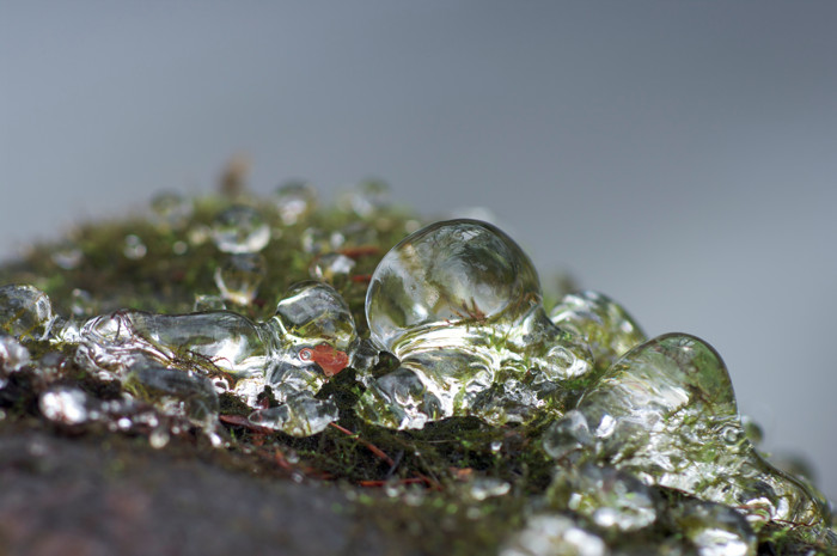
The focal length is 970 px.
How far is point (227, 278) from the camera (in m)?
0.149
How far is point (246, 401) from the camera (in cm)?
11.8
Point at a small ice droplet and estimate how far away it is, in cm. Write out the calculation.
Location: (605, 498)
Endpoints: (553, 482), (657, 511)
Size in the image = √((657 - 553)² + (511 - 482)²) = 108 px
True size ≈ 1.1 cm
Distance = focal length · true size / size in the image = 970 · 1.1 / 108 = 9.9 cm
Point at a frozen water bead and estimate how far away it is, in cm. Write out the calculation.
Location: (678, 432)
Endpoints: (590, 389), (826, 511)
Size in the image = √((826 - 590)² + (511 - 389)²) = 266 px
True size ≈ 3.1 cm
Distance = focal length · true size / size in the image = 970 · 3.1 / 266 = 11.3 cm
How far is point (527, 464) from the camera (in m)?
0.110
